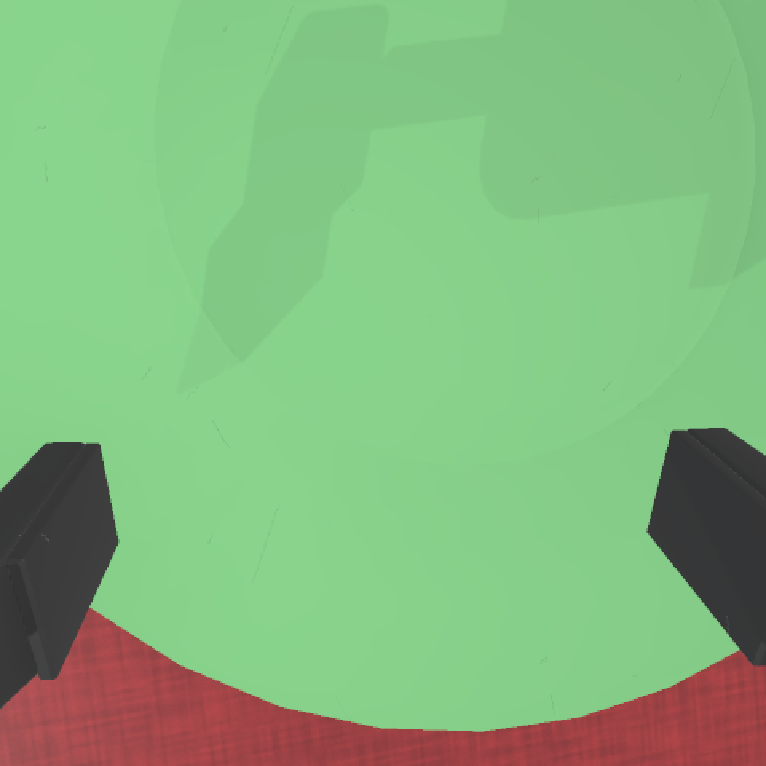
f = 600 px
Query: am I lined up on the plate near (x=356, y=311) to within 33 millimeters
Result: yes
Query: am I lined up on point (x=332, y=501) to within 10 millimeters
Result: no
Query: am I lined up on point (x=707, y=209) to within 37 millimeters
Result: no
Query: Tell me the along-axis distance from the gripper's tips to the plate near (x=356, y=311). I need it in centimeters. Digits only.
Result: 4.8
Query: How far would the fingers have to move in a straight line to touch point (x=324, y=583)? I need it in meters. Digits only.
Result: 0.040
